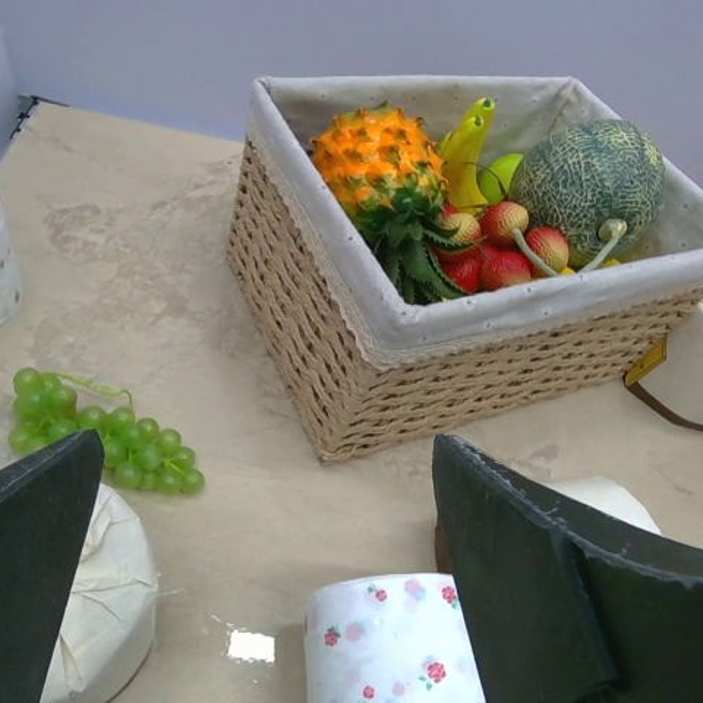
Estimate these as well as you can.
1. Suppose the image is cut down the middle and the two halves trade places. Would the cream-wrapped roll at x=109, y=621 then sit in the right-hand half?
yes
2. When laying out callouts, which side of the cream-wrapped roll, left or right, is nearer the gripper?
right
